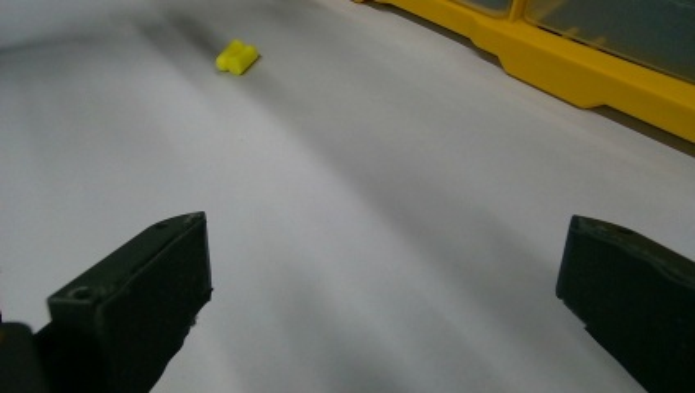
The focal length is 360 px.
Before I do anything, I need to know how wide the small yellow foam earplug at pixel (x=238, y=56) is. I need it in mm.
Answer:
25 mm
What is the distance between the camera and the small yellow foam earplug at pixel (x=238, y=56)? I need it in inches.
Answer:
9.6 in
